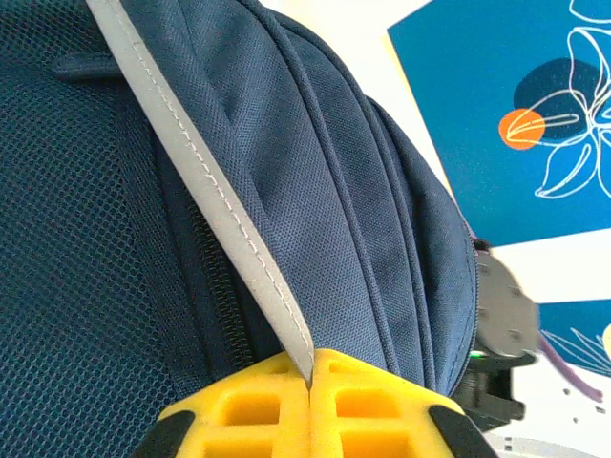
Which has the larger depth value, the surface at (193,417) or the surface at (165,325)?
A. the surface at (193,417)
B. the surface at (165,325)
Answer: B. the surface at (165,325)
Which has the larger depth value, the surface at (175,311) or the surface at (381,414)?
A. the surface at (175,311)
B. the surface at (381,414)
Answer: A. the surface at (175,311)
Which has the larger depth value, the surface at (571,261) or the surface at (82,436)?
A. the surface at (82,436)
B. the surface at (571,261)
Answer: B. the surface at (571,261)
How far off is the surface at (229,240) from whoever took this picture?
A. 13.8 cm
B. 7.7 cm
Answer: B. 7.7 cm
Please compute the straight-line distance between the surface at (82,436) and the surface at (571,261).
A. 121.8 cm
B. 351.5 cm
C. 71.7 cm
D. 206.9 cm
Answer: C. 71.7 cm
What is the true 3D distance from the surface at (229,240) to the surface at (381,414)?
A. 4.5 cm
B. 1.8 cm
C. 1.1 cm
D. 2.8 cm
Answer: A. 4.5 cm
